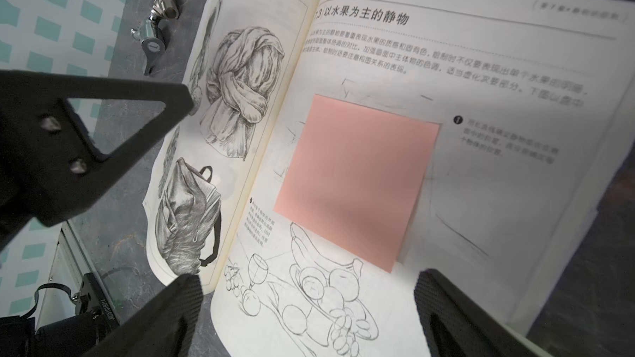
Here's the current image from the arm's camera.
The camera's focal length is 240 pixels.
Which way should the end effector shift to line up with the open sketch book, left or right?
Aligning the TCP with the open sketch book requires a shift to the right.
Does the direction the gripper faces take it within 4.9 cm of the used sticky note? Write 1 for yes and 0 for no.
1
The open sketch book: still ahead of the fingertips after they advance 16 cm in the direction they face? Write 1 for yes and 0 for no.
0
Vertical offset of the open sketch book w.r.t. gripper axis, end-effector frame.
To line the gripper up with the open sketch book in its own frame, it must move 7.4 cm up.
